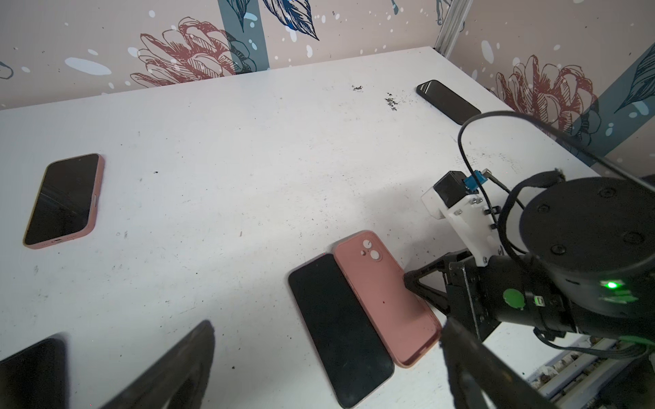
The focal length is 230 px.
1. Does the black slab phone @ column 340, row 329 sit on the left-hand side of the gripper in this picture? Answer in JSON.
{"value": false}
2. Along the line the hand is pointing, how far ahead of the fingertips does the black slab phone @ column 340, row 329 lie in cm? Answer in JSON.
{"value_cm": 11.8}
